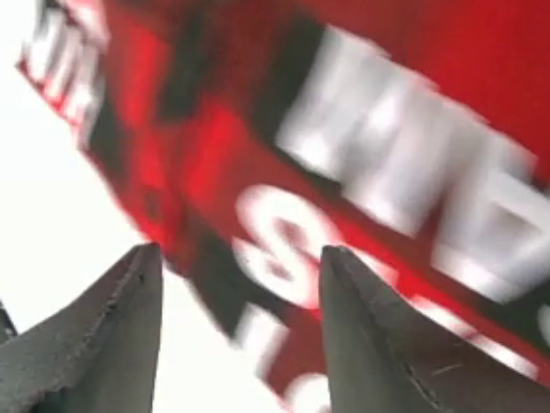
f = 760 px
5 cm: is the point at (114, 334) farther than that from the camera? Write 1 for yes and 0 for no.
1
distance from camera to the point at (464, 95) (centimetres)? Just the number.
17.9
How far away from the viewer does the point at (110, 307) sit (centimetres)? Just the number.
10.9
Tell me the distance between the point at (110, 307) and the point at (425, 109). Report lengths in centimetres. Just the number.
10.6
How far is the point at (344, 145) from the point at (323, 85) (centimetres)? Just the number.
1.7
